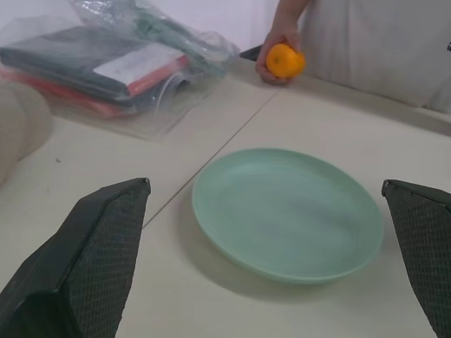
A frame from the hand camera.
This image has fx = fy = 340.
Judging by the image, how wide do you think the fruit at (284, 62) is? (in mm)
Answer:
Around 70 mm.
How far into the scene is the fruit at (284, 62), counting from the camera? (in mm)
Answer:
Around 645 mm.
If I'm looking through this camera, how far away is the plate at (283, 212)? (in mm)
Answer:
Around 365 mm.
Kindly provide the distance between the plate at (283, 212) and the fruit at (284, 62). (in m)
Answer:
Around 0.374 m.
